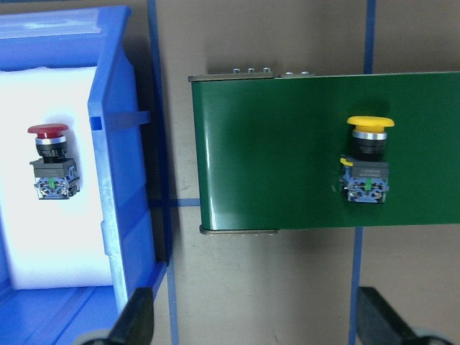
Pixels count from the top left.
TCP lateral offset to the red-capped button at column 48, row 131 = 0.20 m to the left
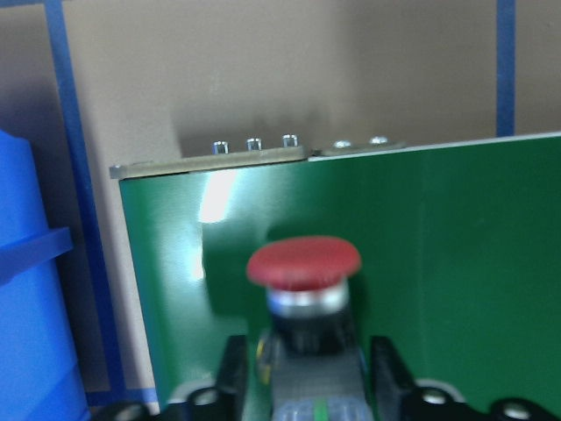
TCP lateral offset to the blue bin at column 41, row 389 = 0.14 m to the left
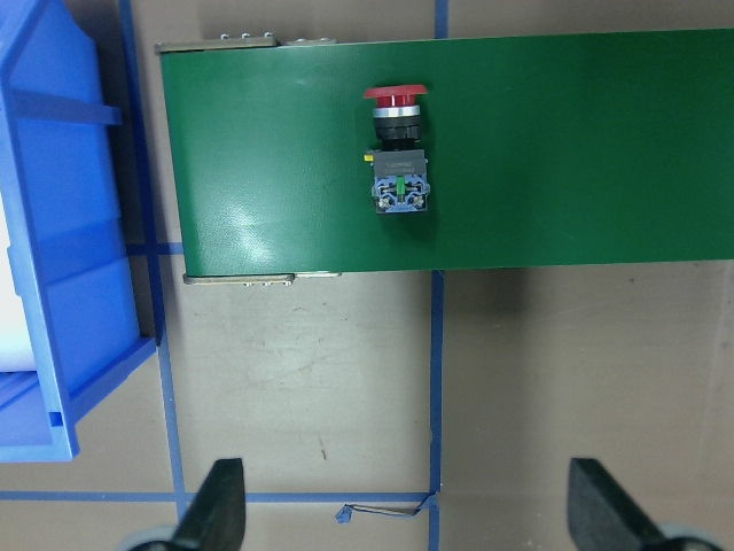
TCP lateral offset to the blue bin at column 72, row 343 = 0.21 m to the left
